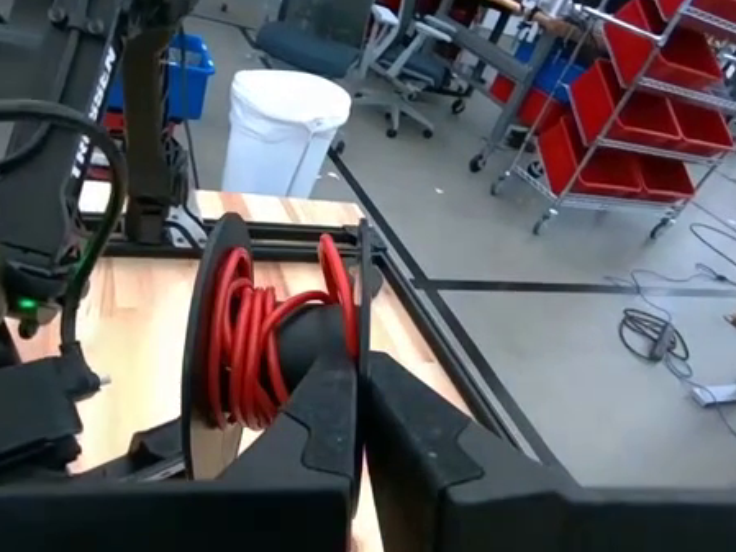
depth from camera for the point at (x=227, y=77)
3.393 m.
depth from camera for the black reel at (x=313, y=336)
0.121 m.
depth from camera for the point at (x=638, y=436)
2.056 m.
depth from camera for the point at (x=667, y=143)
3.188 m.
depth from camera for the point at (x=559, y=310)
2.588 m.
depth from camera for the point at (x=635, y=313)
2.787 m.
